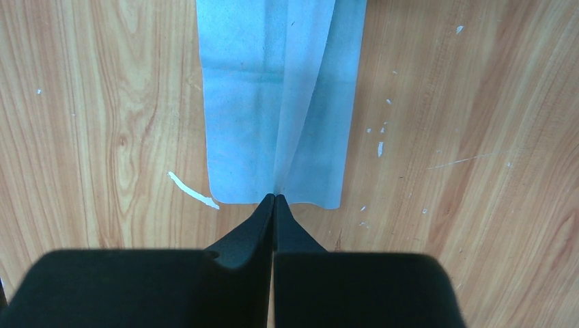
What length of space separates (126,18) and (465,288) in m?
0.267

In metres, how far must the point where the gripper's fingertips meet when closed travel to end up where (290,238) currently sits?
0.060

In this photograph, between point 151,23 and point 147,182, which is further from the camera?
point 147,182

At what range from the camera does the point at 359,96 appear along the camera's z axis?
15.2 cm

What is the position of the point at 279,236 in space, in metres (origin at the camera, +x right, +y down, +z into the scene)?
(-0.002, 0.023, 0.090)

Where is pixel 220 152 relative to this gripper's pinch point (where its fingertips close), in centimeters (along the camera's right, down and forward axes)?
(-2.9, -2.5, 0.6)

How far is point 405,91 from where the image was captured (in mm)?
153

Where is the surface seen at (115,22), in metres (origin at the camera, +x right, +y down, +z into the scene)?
(-0.076, -0.062, 0.129)

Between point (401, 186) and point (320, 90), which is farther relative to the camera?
point (401, 186)

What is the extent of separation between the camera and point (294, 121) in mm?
150

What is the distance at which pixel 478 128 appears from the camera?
0.165m

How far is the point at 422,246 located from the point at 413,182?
49 millimetres

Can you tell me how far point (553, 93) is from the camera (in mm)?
161

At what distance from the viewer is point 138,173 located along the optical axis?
6.15 inches

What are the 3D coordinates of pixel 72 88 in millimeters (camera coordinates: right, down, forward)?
(-102, -35, 138)

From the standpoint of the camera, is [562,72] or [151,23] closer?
[151,23]

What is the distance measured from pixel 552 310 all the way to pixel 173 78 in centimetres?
32.0

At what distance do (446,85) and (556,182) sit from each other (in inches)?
4.15

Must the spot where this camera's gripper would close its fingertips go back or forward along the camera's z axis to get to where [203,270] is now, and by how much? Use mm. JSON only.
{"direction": "back", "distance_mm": 114}

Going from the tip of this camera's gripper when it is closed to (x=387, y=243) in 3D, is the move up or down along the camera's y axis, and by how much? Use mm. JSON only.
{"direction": "down", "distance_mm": 33}

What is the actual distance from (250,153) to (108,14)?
90 millimetres

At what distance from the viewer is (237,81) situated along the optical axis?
5.61 inches

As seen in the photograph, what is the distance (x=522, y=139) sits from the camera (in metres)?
0.170

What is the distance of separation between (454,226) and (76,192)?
0.742ft

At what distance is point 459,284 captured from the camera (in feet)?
0.688
